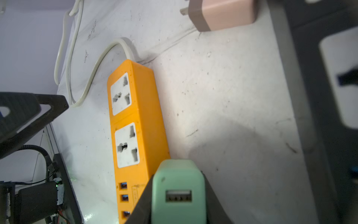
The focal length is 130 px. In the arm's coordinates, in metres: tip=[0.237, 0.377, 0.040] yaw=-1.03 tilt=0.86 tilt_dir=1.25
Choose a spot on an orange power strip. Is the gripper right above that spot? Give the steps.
Orange power strip: pixel (143, 108)
Going straight down, the gripper lands at: (189, 172)
Gap right in the image ≈ -0.034 m
Gap up in the image ≈ 0.053 m
Image right, in the arm's axes = (cos(yaw), sin(yaw)) = (cos(-1.03), sin(-1.03)) = (0.515, -0.857)
Image up, in the arm's axes = (-sin(yaw), cos(yaw)) = (0.857, 0.515)
Move = gap right · image right + gap up · image up = -0.034 · (0.515, -0.857) + 0.053 · (0.857, 0.515) = (0.028, 0.056) m
Goal = tip + move = (0.237, 0.377) + (0.028, 0.056) = (0.265, 0.433) m
Length of the move = √(0.028² + 0.056²) = 0.063 m
Lined up (within 0.02 m)? 0.063 ≥ 0.02, so no
